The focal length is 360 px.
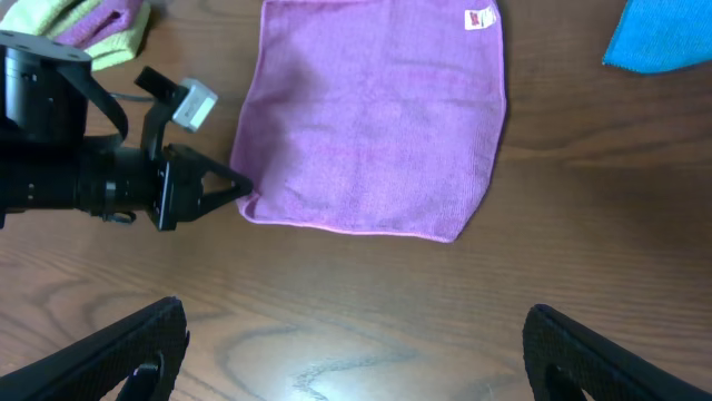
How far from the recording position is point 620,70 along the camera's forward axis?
0.324 m

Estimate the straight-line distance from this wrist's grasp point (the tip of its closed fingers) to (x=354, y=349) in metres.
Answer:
0.253

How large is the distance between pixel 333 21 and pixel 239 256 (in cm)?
30.6

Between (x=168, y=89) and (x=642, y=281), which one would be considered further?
(x=168, y=89)

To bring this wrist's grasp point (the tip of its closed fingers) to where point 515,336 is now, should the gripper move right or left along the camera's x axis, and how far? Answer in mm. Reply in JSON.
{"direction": "right", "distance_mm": 131}

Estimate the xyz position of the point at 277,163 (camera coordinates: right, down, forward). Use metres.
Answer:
(-0.085, -0.040, 0.408)

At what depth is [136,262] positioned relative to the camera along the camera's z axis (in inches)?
17.39

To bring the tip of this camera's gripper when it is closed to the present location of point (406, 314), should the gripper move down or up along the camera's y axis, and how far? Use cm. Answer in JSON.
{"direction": "down", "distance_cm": 6.8}

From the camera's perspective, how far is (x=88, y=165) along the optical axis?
279 mm

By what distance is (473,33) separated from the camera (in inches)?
14.86

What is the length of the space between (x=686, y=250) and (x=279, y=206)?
1.161 feet

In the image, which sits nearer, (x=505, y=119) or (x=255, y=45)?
(x=505, y=119)

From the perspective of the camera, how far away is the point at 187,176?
1.026ft

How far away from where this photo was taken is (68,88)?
0.250 m

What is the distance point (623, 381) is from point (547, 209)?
0.277m

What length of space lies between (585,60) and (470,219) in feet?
0.615

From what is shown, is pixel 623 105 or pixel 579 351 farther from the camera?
pixel 623 105

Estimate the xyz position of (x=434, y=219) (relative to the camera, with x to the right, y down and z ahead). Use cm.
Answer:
(7.5, 1.9, 33.1)

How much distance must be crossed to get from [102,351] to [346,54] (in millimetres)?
412

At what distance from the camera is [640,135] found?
0.303 meters

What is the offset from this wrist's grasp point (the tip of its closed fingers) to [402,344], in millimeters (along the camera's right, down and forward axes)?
(43, 93, 220)

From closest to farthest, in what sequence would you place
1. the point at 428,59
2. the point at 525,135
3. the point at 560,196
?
the point at 560,196 → the point at 525,135 → the point at 428,59

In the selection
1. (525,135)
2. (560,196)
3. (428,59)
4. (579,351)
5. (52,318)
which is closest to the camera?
(579,351)

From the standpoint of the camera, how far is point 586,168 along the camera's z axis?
0.309 metres

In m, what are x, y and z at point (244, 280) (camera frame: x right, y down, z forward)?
(-0.116, 0.087, 0.385)

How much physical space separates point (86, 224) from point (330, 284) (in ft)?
1.229

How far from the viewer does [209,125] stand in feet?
1.543
